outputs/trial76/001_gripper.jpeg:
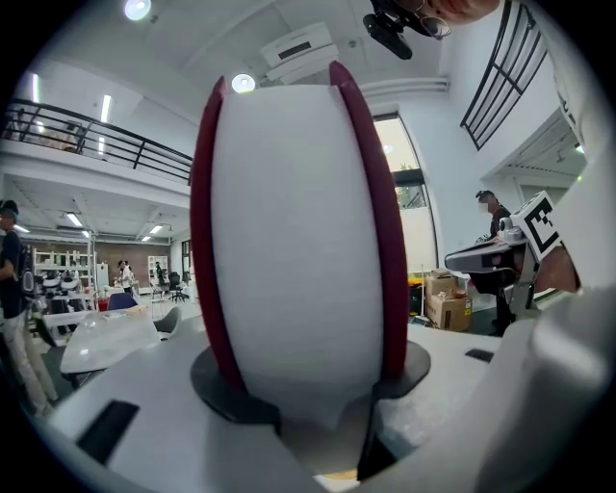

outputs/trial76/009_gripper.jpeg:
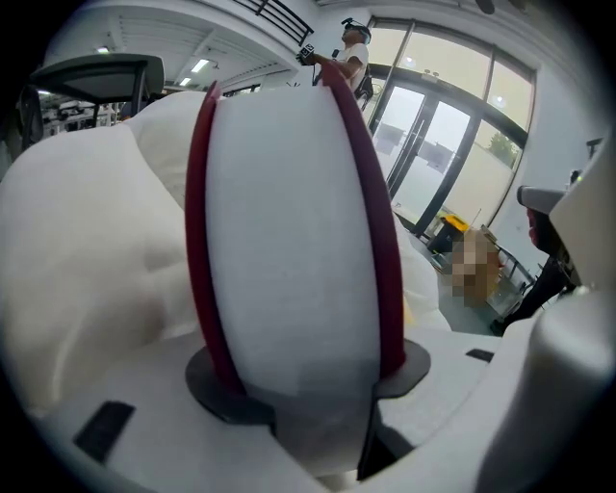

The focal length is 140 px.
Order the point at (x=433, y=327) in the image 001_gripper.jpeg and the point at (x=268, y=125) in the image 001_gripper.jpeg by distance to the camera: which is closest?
The point at (x=268, y=125) in the image 001_gripper.jpeg.
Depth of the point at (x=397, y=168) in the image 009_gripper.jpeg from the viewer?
210.5cm.
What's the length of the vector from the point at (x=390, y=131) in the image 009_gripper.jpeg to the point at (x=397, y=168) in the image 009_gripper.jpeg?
69.8cm.
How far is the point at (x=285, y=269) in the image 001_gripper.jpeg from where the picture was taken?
8.5cm.
